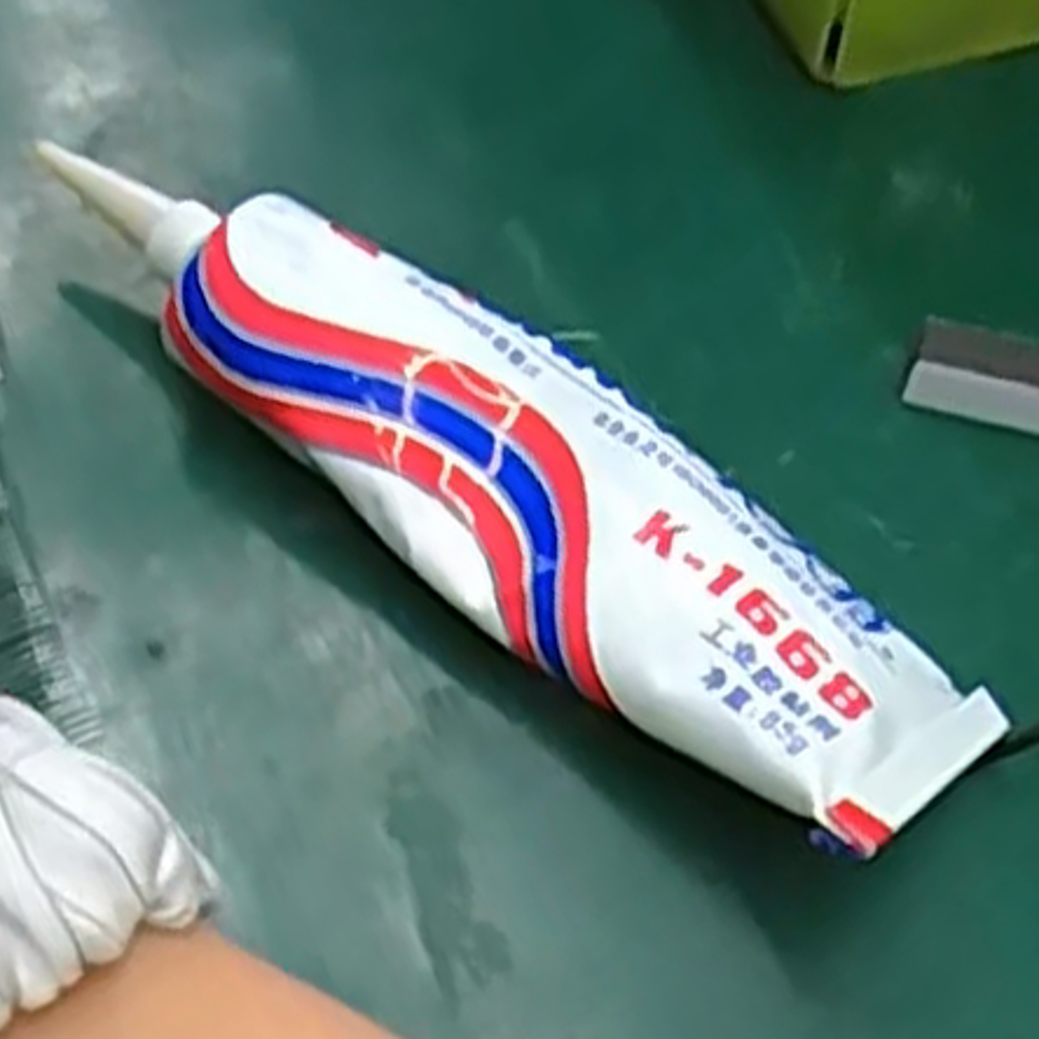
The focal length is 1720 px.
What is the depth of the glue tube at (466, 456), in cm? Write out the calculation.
Opposite edges: (42, 141), (889, 838)
True size ≈ 16.4 cm
Size in pixels = √((889 − 42)² + (838 − 141)²) = 1097 px
Distance from the camera = focal length × true size / size in pixels = 1720 × 16.4 / 1097 = 25.7 cm
